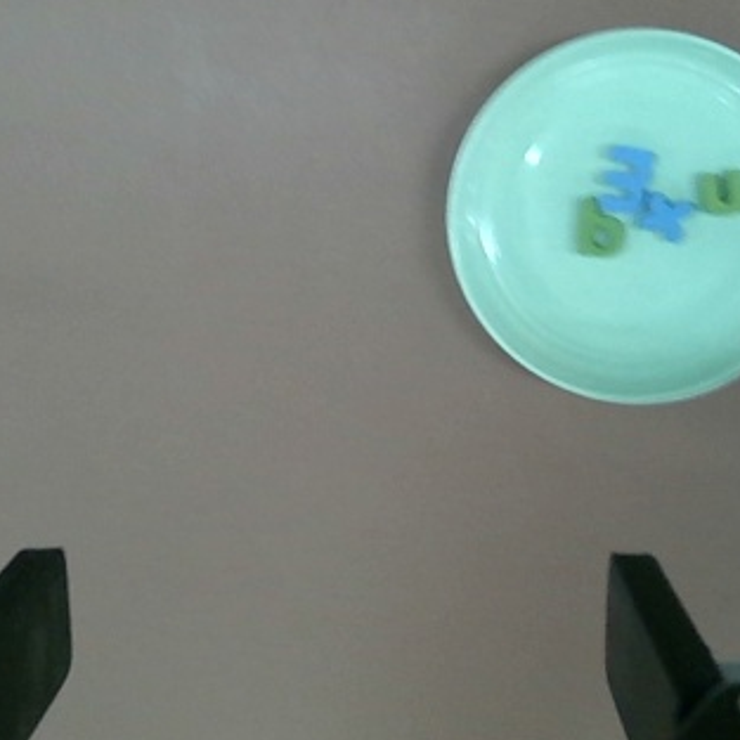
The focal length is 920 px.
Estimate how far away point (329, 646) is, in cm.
57.8
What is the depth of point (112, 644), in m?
0.601
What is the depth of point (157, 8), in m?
0.540
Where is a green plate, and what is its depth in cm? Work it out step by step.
Pixel: (620, 313)
Edges: (640, 29), (640, 403)
Apparent size = 403 - 29 = 374 px
True size ~ 20.2 cm
Distance = focal length * true size / apparent size = 920 * 20.2 / 374 = 49.7 cm
